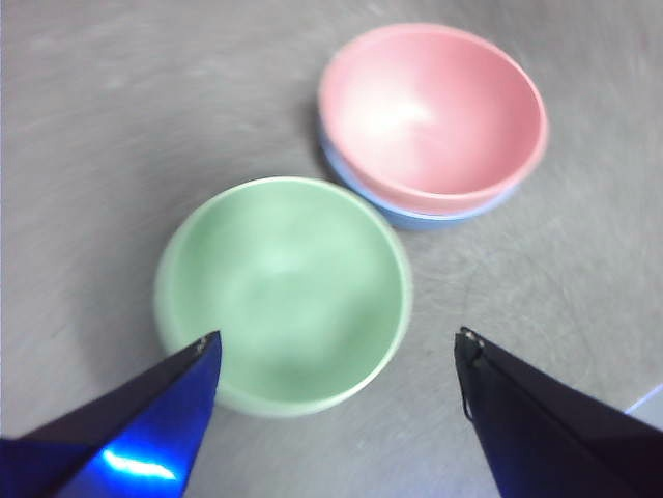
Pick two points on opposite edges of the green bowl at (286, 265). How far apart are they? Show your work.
Physical size ≈ 15.3 cm
Edges: (199, 208), (370, 380)
Apparent size = √((370 - 199)² + (380 - 208)²) = 243 px
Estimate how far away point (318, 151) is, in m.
0.417
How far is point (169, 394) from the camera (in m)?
0.081
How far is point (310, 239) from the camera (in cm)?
35.6
